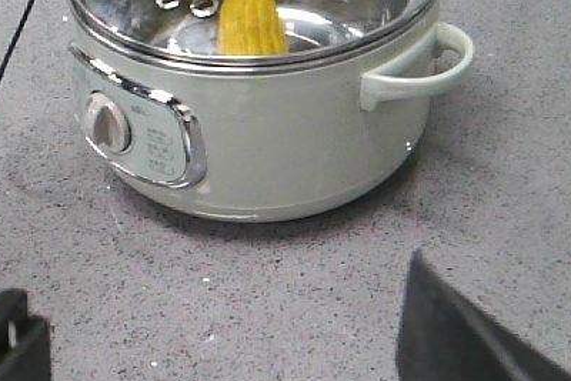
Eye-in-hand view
Say whether the yellow corn located at column 250, row 17 is less than 28 cm from the pincer tips. Yes or no?

No.

How far to the side of the end effector does the pot located at column 283, row 143 lie? (Unit: cm)

Right by 3.9 cm.

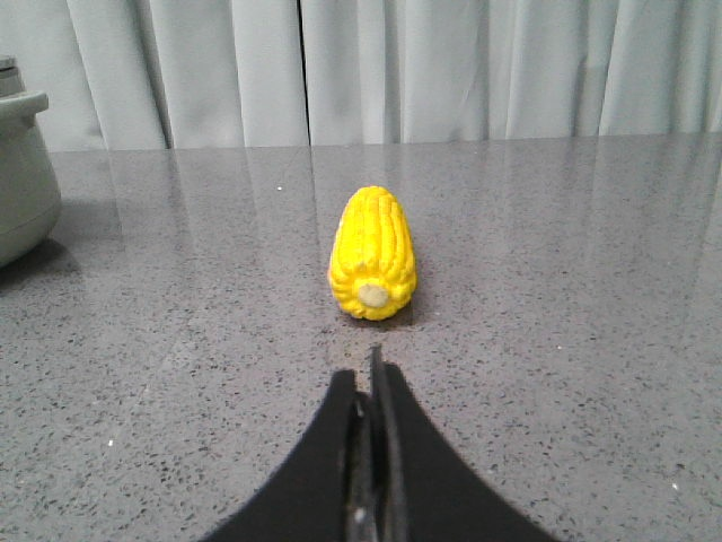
Say whether the corn located at column 372, row 254 is less than 30 cm from the pincer tips. Yes or no?

Yes.

How far to the side of the end effector does the pot located at column 23, row 169 lie? (Unit: cm)

Left by 23.8 cm.

